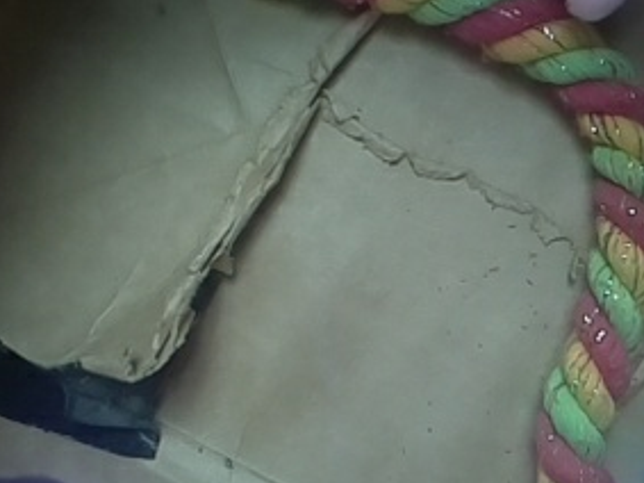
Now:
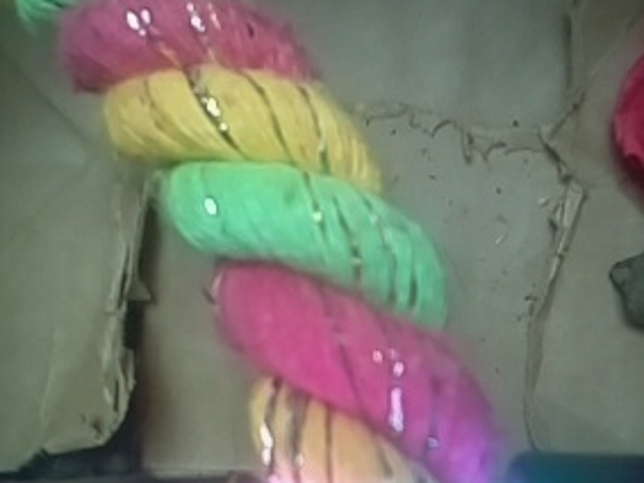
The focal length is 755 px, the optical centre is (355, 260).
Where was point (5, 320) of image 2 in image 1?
[100, 235]
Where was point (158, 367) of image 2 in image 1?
[209, 337]
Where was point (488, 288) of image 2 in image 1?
[534, 406]
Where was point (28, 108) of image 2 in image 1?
[205, 64]
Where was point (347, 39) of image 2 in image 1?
[507, 126]
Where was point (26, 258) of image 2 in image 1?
[142, 191]
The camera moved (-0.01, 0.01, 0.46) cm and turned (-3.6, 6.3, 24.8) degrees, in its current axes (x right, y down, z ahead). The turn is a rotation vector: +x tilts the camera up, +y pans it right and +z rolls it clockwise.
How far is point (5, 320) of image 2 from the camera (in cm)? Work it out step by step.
In image 1: (100, 235)
Lens distortion: small
Without the rotation = (100, 235) rotated by (3.6, -6.3, -24.8) degrees = (10, 319)
Shift in x = 10 - 5 = 5 px, too small to triangulate
Depth by eye ≈ 17.9 cm
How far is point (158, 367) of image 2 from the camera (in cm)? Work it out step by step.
In image 1: (209, 337)
Lens distortion: small
Without the rotation = (209, 337) rotated by (3.6, -6.3, -24.8) degrees = (162, 365)
Shift in x = 162 - 158 = 4 px, too small to triangulate
Depth by eye ≈ 18.1 cm
